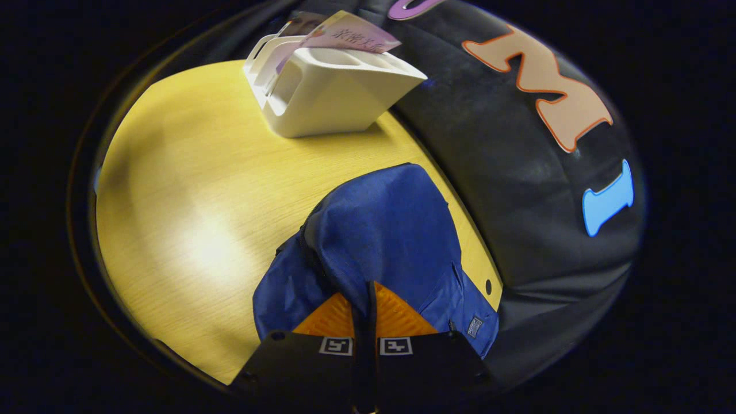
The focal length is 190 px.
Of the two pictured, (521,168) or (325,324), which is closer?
(325,324)

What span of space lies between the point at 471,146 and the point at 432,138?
0.372 feet

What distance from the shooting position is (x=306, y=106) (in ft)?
0.696

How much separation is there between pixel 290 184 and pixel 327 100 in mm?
150

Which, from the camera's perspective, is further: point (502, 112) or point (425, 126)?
point (425, 126)

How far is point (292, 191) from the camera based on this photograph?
0.736 feet

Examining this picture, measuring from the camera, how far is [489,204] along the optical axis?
1.406ft

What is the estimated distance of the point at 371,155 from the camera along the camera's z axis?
34.1 cm

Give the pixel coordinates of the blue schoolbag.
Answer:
[384,230]

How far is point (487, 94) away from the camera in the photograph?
0.862 ft

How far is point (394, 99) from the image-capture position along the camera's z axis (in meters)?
0.282

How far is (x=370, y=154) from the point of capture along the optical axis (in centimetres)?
34.0

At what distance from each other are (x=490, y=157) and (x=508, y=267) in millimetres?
429

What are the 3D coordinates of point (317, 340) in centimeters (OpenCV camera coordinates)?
(-2.3, 6.6, 6.2)

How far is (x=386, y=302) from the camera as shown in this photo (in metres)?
0.109

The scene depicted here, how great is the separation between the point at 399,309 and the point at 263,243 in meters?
0.158

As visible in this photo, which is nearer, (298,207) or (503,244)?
(298,207)

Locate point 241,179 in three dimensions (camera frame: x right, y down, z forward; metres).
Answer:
(-0.160, -0.048, 0.190)
